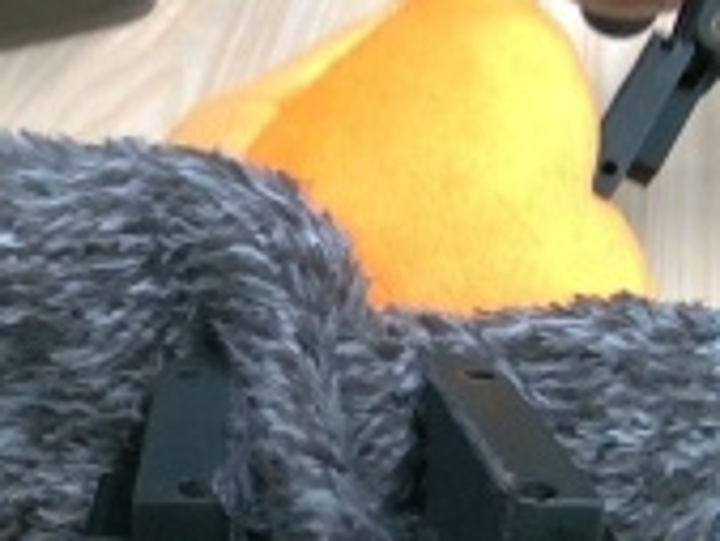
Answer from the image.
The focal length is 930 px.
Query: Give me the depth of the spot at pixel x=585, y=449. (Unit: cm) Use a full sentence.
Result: The image puts the spot at pixel x=585, y=449 at a depth of 10.2 centimeters.
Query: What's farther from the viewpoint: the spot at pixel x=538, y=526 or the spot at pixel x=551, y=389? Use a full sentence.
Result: As for the spot at pixel x=538, y=526 and the spot at pixel x=551, y=389, the farther away is the spot at pixel x=551, y=389.
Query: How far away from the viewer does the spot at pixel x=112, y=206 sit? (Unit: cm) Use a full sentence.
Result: The depth of the spot at pixel x=112, y=206 is 9.8 centimeters.
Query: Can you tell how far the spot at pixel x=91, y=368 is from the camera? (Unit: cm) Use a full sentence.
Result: The spot at pixel x=91, y=368 lies at roughly 9.5 centimeters from the camera.
